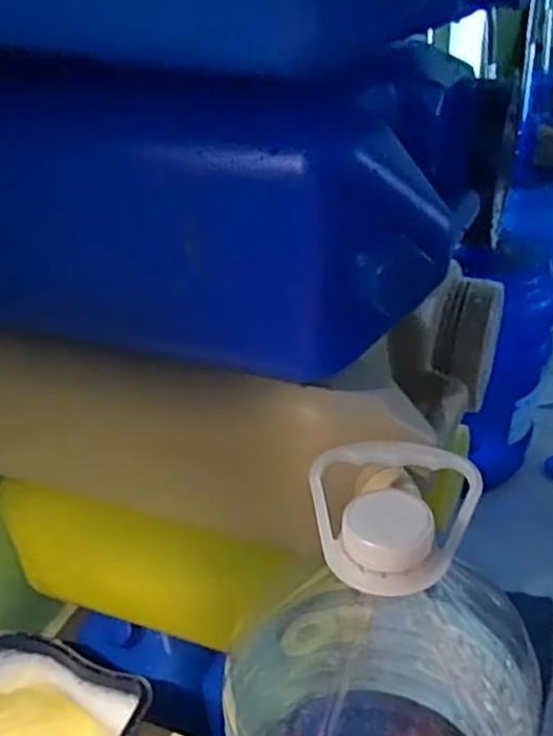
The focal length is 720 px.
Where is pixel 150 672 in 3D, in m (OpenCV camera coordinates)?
(-0.142, 0.342, 0.760)

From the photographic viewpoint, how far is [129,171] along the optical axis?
18.90 inches

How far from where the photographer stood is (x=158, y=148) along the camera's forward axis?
0.465 m

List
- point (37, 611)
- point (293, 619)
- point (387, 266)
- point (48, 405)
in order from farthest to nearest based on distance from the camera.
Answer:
1. point (37, 611)
2. point (48, 405)
3. point (293, 619)
4. point (387, 266)

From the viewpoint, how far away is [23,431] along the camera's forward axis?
0.622 metres

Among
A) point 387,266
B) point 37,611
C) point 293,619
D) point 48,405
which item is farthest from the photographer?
point 37,611

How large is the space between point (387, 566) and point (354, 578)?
0.021m

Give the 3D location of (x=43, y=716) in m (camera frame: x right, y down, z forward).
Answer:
(-0.230, 0.342, 0.660)

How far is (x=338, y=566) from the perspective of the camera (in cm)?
35.5

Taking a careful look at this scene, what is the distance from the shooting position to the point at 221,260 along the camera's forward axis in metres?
0.474

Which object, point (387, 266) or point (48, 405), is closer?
point (387, 266)

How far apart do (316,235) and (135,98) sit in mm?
139

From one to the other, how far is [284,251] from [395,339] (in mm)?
202

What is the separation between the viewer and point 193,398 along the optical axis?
0.539 m

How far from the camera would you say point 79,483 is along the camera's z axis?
24.98 inches

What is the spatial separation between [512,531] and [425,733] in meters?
0.685

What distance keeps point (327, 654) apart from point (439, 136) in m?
0.391

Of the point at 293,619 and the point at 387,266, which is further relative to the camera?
the point at 293,619

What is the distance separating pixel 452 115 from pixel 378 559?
1.100ft

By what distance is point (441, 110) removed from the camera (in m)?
0.529

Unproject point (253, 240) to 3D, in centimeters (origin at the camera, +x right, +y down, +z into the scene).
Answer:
(-1.4, -7.4, 45.4)

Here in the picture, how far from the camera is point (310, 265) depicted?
43.2cm
